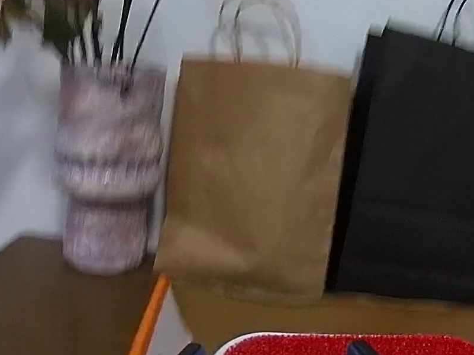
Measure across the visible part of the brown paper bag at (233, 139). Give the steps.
Real size ≈ 20.4 cm
Opposite edges: (172, 130), (342, 155)
Size in the image = √((342 − 172)² + (155 − 130)²) = 172 px
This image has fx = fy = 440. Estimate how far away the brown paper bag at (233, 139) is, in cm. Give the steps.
Distance from the camera = focal length × real size ÷ size in the image = 440 × 20.4 ÷ 172 = 52.2 cm
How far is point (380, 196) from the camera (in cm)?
46.9
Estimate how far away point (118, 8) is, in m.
0.484
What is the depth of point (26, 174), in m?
0.563
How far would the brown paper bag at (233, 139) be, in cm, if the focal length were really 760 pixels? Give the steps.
Distance from the camera = focal length × real size ÷ size in the image = 760 × 20.4 ÷ 172 = 90.1 cm
